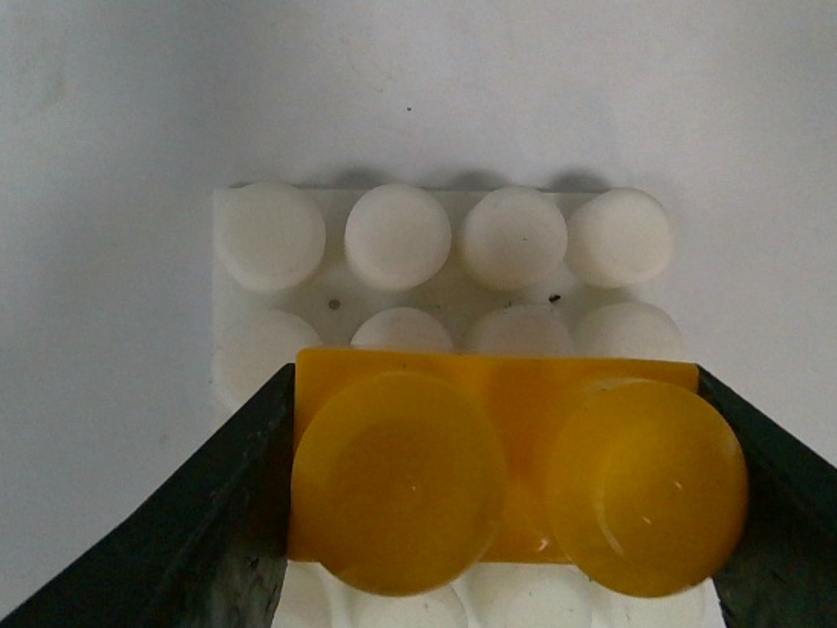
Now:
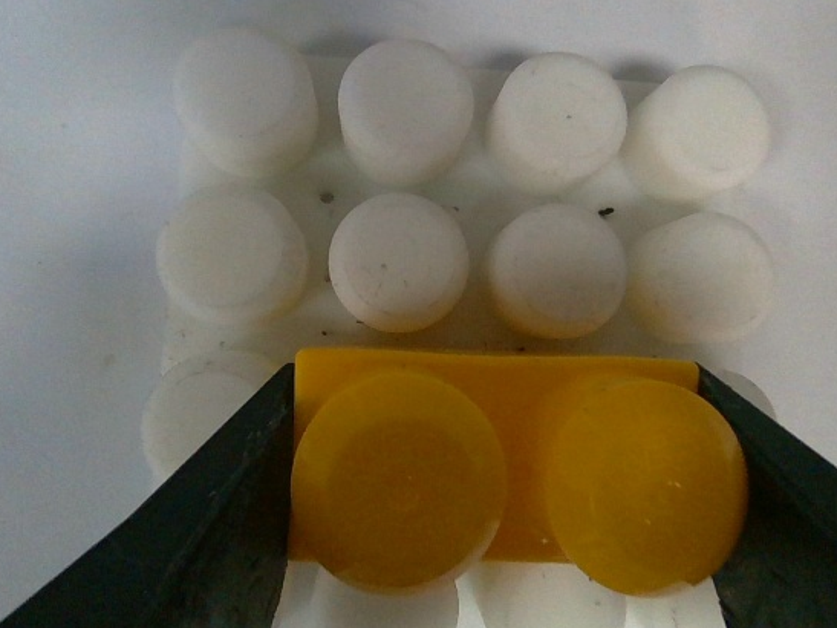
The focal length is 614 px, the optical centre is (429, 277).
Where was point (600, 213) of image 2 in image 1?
[550, 301]
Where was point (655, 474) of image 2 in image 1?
moved
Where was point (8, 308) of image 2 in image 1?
[76, 401]
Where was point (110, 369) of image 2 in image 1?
[165, 447]
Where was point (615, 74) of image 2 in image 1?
[557, 184]
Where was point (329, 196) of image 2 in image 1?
[336, 303]
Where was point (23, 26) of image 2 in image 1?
[75, 161]
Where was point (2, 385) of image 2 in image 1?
[74, 465]
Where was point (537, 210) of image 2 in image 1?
[505, 308]
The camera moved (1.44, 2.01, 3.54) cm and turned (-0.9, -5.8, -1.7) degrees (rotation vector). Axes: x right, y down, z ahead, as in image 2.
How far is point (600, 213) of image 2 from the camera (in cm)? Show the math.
Match in image 1: (550, 301)
Lens distortion: small
Without the rotation = (550, 301) rotated by (0.9, 5.8, 1.7) degrees = (615, 296)
Shift in y = 296 - 213 = 83 px
Pixels from centre = 296 - 277 = 19 px
Depth = (focal length × move down - pixels from centre × move ahead) / shift = (614 × 2.01 - 19 × 3.54) / 83 = (1234.14 - 67.26) / 83 = 1166.88 / 83 = 14.1 cm
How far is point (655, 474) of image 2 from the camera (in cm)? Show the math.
Match in image 1: it moved, so can't triangulate
Estimated depth ≈ 7.3 cm
